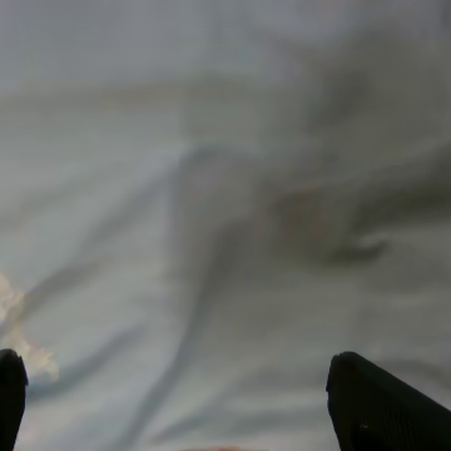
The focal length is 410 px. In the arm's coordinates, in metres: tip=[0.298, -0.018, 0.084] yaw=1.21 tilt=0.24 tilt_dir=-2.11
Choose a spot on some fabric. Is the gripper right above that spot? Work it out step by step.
Fabric: at (181, 194)
Going straight down, the gripper lands at: (226, 225)
Error right in the picture ~ -0.021 m
Error up in the picture ~ 0.012 m
Picture right, in the arm's axes = (cos(yaw), sin(yaw)) = (cos(1.21), sin(1.21)) = (0.353, 0.936)
Picture up, in the arm's axes = (-sin(yaw), cos(yaw)) = (-0.936, 0.353)
Move = error right * picture right + error up * picture up = -0.021 * (0.353, 0.936) + 0.012 * (-0.936, 0.353) = (-0.019, -0.015) m
Target = tip + move = (0.298, -0.018) + (-0.019, -0.015) = (0.279, -0.033) m
Distance to move = sqrt((-0.019)**2 + (-0.015)**2) = 0.024 m
Lined up (within 0.02 m)? 0.024 >= 0.02, so no
